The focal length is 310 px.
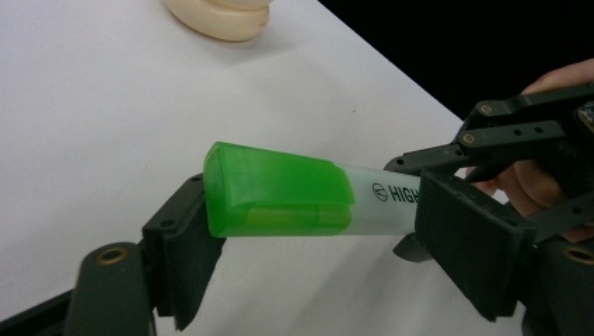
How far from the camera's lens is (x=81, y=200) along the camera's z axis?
15.8 centimetres

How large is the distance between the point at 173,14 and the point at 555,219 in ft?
1.06

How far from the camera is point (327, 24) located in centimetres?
42.0

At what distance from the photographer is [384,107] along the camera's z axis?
351 millimetres

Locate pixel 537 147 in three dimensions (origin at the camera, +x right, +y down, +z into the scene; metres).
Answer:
(0.116, -0.010, 0.146)

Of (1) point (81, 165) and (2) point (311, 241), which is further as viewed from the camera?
(2) point (311, 241)

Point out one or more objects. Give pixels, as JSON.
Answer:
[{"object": "green cap", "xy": [276, 189]}]

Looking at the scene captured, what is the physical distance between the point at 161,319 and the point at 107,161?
0.10 meters

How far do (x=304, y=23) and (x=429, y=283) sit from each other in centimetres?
33.5

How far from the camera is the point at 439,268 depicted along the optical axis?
0.24 metres

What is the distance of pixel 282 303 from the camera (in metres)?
0.17

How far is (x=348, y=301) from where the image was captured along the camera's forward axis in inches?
7.38

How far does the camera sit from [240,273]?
6.70 inches

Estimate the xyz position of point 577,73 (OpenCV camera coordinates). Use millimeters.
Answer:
(162, -55, 174)

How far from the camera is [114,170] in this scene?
175 millimetres

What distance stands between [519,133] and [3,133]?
264 mm

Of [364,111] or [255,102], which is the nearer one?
[255,102]

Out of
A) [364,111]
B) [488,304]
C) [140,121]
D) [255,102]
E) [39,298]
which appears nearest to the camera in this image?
[488,304]
